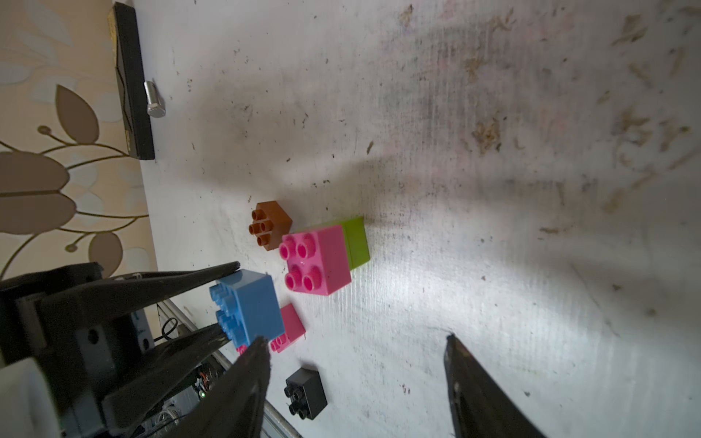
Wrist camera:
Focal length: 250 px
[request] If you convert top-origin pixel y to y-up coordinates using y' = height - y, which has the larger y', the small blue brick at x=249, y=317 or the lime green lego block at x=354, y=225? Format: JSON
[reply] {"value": "the lime green lego block"}
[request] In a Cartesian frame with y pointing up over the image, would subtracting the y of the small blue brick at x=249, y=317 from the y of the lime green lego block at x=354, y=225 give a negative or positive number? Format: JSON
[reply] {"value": "positive"}
